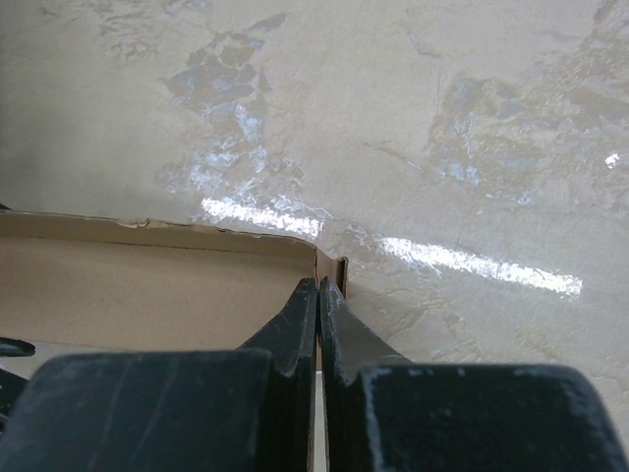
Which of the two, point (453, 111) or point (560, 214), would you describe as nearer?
point (560, 214)

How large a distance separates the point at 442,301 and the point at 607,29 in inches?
8.24

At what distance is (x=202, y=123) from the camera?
1.023 ft

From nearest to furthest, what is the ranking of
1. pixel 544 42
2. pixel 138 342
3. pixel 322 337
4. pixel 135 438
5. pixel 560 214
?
pixel 135 438 < pixel 322 337 < pixel 138 342 < pixel 560 214 < pixel 544 42

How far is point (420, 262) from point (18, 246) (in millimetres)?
225

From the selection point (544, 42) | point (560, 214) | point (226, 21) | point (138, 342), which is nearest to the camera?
point (138, 342)

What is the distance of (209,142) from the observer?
0.307 meters

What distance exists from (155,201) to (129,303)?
0.500 feet

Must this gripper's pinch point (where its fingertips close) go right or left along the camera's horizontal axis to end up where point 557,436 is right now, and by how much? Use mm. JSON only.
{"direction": "right", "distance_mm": 20}

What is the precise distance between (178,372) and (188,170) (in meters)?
0.298

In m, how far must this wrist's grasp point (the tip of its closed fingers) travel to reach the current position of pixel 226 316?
0.048

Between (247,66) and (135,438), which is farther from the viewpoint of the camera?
(247,66)

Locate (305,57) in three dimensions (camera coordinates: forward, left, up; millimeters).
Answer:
(301, 13, 144)

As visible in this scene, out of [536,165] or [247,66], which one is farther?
[247,66]

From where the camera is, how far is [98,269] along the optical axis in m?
0.183

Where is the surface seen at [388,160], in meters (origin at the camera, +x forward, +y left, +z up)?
(0.270, -0.046, 0.057)

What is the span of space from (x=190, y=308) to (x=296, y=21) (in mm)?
251

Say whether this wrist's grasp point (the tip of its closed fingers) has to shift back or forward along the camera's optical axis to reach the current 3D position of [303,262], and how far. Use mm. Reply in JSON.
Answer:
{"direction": "forward", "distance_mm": 25}

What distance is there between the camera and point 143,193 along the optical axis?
31.3 cm

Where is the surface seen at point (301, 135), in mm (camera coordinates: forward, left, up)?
(289, 16, 80)

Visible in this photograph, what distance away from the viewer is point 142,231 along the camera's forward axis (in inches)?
7.13

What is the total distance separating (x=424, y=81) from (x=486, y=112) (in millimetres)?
50

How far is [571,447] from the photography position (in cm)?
2.9

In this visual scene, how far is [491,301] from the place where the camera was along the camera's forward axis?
238 millimetres

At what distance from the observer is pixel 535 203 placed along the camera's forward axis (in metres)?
0.242

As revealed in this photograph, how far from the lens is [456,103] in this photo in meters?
0.266

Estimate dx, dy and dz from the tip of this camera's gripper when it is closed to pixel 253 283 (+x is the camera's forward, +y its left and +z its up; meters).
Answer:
(0.024, 0.030, -0.001)
